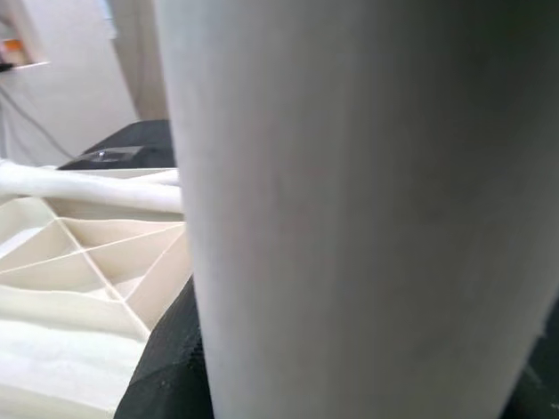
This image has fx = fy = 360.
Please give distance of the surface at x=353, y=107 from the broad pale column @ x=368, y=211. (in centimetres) That's roughly 1.3 cm.
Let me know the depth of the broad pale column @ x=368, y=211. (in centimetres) The depth is 4.4 cm.
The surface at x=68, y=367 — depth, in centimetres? The camera is 19.4 cm from the surface at x=68, y=367.
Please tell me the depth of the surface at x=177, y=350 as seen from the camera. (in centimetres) The surface at x=177, y=350 sits about 6.1 cm away.
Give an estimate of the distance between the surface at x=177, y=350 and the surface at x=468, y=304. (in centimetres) Just about 4.6 cm.
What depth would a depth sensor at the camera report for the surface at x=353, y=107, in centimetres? About 4.0 cm from the camera.
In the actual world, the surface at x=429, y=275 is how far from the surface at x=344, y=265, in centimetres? Close to 1.1 cm.
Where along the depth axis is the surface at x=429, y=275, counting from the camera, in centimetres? I'd say 4.7 cm.
